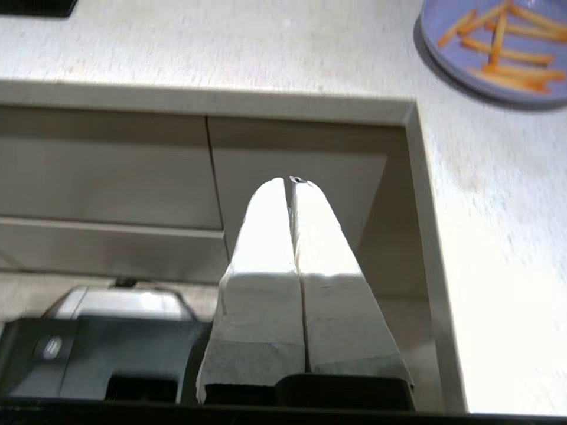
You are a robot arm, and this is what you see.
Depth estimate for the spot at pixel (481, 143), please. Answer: about 36.7 centimetres
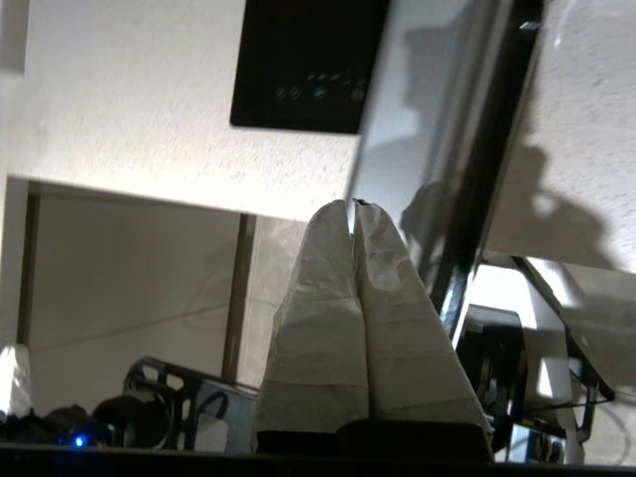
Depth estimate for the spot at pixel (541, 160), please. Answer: about 37.9 centimetres
